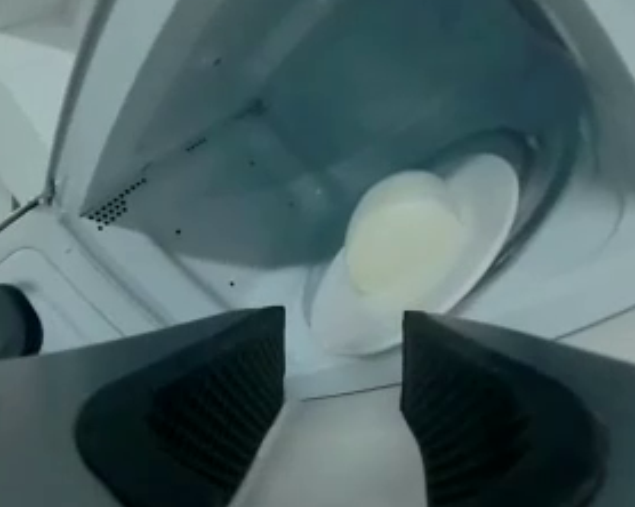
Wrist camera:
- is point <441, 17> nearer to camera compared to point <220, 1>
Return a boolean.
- False
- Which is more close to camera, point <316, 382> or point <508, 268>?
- Point <508, 268>
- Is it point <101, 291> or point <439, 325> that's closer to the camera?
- Point <439, 325>
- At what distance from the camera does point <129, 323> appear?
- About 235 mm
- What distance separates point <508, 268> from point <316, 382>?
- About 149 mm
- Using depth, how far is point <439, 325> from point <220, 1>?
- About 144 mm
